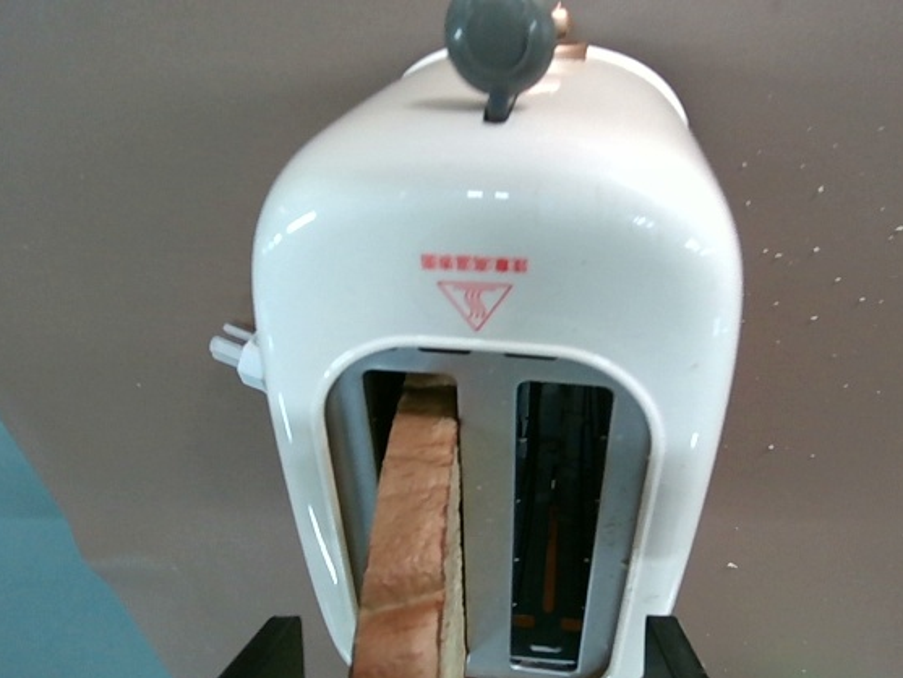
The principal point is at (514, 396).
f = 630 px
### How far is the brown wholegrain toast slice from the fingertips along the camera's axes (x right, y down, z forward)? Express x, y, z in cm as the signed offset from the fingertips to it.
-1.2, -1.1, -3.3

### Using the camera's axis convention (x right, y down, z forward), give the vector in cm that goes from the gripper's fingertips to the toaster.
1.6, -9.2, -2.6

